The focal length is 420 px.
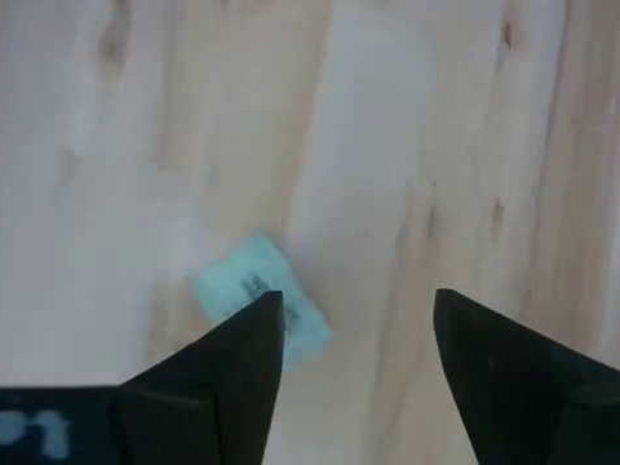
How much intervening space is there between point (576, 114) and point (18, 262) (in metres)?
0.22

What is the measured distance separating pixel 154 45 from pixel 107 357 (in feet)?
0.38

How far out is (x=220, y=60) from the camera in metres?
0.16

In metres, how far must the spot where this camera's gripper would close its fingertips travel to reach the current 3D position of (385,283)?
0.04

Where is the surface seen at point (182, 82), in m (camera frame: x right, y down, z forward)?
(-0.048, -0.057, 0.159)

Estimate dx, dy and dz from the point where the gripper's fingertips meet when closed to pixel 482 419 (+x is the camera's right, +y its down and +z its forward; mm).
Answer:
(20, 17, -29)

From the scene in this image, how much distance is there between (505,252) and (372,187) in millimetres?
56

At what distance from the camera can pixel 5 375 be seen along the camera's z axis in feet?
0.48

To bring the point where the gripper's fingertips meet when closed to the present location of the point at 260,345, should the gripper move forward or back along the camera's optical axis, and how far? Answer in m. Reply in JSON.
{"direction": "back", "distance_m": 0.030}

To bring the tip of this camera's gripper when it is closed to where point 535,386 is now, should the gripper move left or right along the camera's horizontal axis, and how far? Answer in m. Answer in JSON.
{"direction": "right", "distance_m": 0.021}

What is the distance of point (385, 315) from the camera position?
0.495ft

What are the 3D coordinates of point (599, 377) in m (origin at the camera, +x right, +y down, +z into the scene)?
(0.043, 0.022, 0.060)

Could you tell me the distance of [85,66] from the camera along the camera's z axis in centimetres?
15.9

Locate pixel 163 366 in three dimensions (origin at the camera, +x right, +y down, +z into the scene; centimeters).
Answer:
(-2.3, 2.1, 6.8)

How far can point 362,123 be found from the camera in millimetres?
159

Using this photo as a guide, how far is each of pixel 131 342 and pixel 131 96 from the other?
0.09 m

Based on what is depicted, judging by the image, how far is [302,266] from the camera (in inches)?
5.98

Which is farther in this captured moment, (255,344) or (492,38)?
(492,38)

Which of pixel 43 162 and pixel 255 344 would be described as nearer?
pixel 255 344

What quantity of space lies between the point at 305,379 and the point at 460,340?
0.244 ft

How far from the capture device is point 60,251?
151 mm

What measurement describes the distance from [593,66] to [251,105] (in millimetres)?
140

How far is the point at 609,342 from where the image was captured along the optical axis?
151 mm

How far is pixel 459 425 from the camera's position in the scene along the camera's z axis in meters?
0.15

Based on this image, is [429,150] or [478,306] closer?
[478,306]
